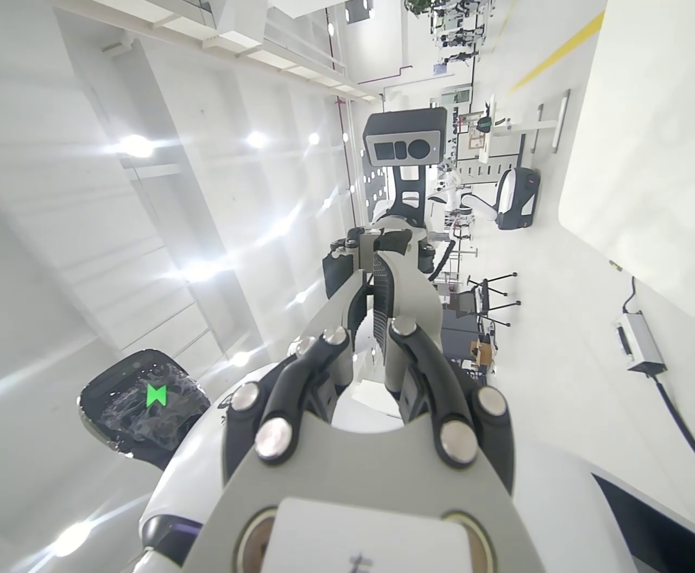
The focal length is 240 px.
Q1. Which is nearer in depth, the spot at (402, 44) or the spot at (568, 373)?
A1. spot at (568, 373)

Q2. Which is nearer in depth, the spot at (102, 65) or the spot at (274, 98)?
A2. spot at (102, 65)

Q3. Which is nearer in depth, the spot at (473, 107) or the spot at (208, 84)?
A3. spot at (208, 84)

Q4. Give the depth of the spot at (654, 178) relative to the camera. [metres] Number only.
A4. 0.32

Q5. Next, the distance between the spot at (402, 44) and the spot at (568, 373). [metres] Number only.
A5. 7.58

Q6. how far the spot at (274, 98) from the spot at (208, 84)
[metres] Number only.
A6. 1.40

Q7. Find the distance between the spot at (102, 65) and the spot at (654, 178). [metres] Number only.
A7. 4.67

